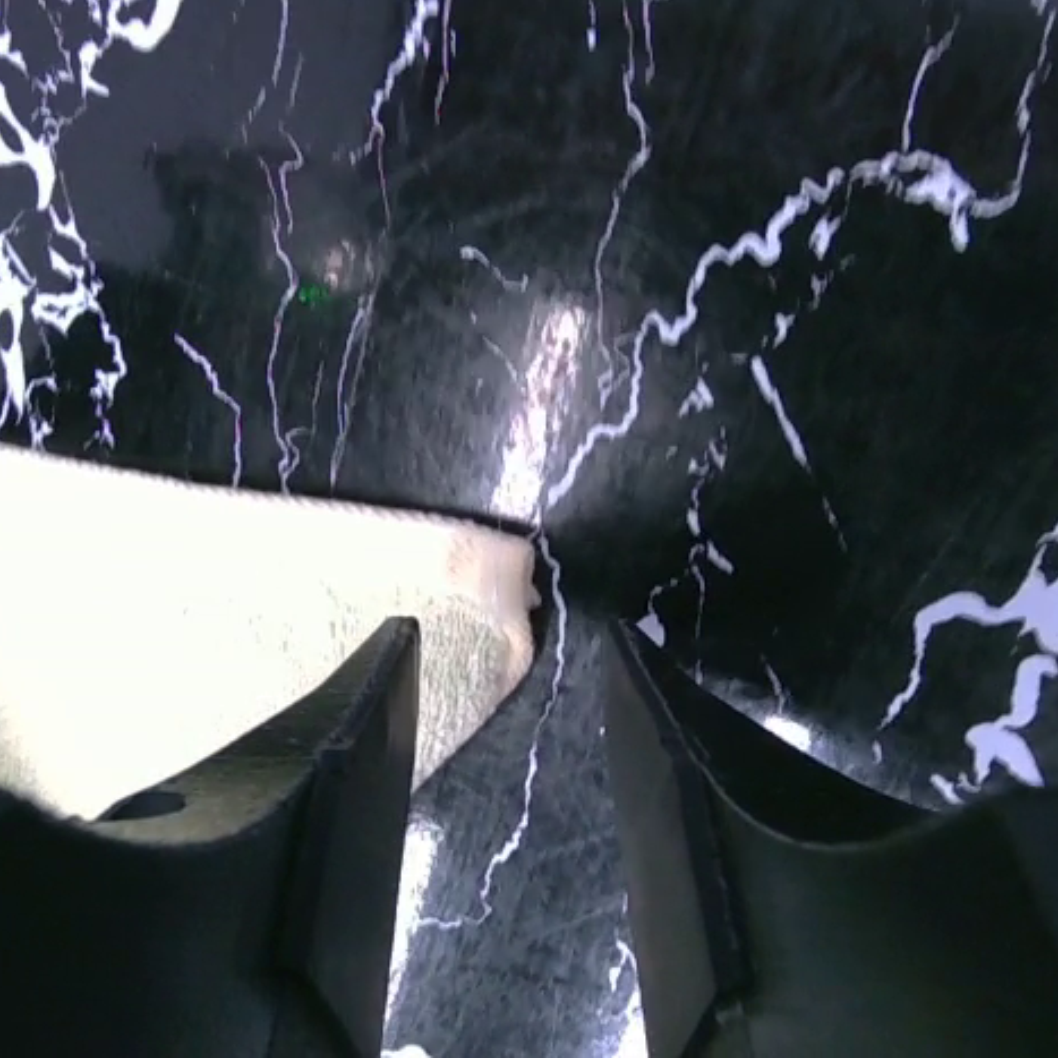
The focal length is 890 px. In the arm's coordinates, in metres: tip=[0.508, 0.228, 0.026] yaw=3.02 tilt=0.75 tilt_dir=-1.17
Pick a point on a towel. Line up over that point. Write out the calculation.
Towel: pixel (53, 628)
Spot straight below the gripper: (536, 618)
Offset right in the picture ≈ -0.131 m
Offset up in the picture ≈ -0.021 m
Picture right, in the arm's axes = (cos(yaw), sin(yaw)) = (cos(3.02), sin(3.02)) = (-0.993, 0.121)
Picture up, in the arm's axes = (-sin(yaw), cos(yaw)) = (-0.121, -0.993)
Move = offset right × picture right + offset up × picture up = -0.131 × (-0.993, 0.121) + (-0.021) × (-0.121, -0.993) = (0.133, 0.005) m
Target = tip + move = (0.508, 0.228) + (0.133, 0.005) = (0.641, 0.233) m
Distance to move = √(0.133² + 0.005²) = 0.133 m
Lined up before moving (within 0.02 m)? 0.133 ≥ 0.02, so no
